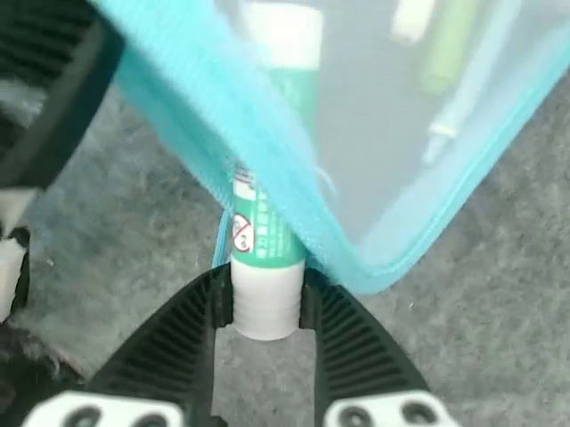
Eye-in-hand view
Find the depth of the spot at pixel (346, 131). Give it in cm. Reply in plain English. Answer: From the viewpoint of this photo, the spot at pixel (346, 131) is 20.0 cm away.
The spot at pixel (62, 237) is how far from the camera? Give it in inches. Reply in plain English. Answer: The distance from the camera to the spot at pixel (62, 237) is 8.9 in.
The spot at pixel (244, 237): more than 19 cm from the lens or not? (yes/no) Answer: No.
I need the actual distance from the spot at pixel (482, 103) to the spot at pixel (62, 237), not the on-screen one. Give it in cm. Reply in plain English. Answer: distance from the spot at pixel (482, 103) to the spot at pixel (62, 237) is roughly 23.3 cm
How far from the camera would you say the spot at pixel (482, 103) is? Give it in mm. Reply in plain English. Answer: The range from the camera to the spot at pixel (482, 103) is 198 mm.
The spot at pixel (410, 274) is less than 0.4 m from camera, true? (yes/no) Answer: Yes.
